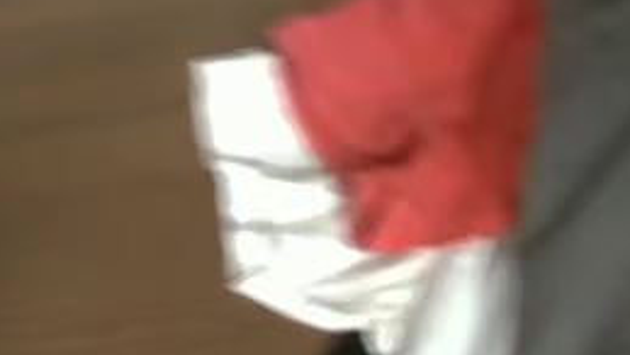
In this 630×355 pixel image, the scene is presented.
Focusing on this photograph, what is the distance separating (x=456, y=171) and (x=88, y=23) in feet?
0.779

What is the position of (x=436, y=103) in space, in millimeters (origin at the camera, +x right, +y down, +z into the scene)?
(62, -37, 424)

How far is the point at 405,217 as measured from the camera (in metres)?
0.389

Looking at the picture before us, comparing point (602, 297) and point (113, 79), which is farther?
point (113, 79)

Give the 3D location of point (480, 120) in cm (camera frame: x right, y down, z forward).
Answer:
(8.3, -2.8, 41.4)

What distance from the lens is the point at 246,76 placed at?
0.448 meters

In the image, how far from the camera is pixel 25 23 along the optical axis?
0.478 m

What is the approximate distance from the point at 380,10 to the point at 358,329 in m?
0.183

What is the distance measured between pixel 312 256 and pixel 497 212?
9.1cm

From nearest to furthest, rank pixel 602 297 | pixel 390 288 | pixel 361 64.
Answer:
pixel 602 297, pixel 390 288, pixel 361 64

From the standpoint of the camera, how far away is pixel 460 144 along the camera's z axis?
40.6 centimetres

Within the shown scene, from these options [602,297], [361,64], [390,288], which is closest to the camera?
[602,297]

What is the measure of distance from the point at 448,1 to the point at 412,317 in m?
0.185

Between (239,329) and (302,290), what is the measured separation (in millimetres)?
37

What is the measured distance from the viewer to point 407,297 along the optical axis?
0.379 metres

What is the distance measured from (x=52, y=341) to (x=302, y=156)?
0.532 ft

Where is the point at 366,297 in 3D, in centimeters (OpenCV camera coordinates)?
(2.4, 5.9, 38.4)

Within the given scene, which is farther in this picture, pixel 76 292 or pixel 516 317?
pixel 76 292

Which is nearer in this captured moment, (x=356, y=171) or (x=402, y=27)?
(x=356, y=171)

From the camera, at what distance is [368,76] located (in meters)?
0.439

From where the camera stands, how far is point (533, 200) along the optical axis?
1.212 feet

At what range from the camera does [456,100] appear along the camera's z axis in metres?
0.423

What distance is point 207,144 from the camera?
437 mm
